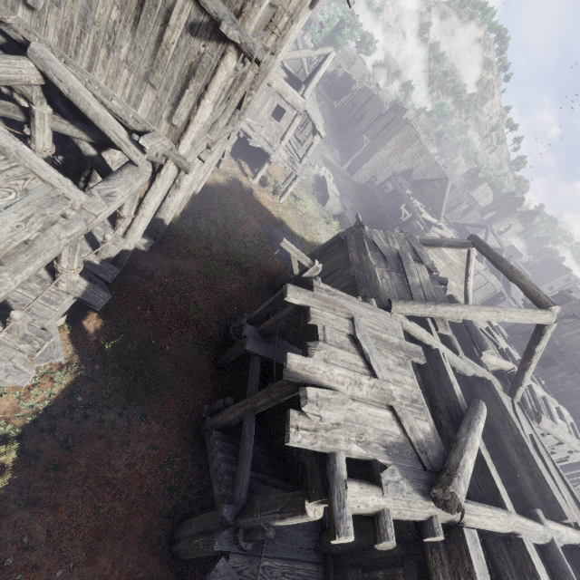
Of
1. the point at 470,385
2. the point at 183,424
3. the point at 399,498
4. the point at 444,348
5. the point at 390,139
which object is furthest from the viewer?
the point at 390,139

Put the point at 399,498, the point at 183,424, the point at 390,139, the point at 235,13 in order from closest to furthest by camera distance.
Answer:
the point at 399,498, the point at 235,13, the point at 183,424, the point at 390,139

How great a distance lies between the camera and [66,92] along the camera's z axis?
5.84m

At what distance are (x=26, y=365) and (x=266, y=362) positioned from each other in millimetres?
7639

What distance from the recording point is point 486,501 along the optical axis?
660cm

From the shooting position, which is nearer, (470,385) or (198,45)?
(198,45)

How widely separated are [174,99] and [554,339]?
27.6 metres

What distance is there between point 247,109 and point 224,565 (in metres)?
14.4

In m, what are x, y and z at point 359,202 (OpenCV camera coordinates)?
(8.52, -10.75, 35.66)

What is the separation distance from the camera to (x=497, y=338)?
594 inches

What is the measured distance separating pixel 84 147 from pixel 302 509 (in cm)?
917

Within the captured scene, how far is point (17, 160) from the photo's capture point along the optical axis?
4496 mm

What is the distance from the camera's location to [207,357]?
10.2 m

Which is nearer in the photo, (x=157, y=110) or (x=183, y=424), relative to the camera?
(x=157, y=110)

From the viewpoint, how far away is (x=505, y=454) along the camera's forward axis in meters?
9.84

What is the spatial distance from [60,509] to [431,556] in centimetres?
709

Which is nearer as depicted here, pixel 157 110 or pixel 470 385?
pixel 157 110

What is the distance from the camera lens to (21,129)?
762 cm

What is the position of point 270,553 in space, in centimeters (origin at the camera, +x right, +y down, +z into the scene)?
(-37, 506, 558)

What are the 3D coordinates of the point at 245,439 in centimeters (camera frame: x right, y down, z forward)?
(-103, 341, 664)

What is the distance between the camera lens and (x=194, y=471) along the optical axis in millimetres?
7836

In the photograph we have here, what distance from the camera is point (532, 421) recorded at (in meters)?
11.9

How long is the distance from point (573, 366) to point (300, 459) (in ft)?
73.8
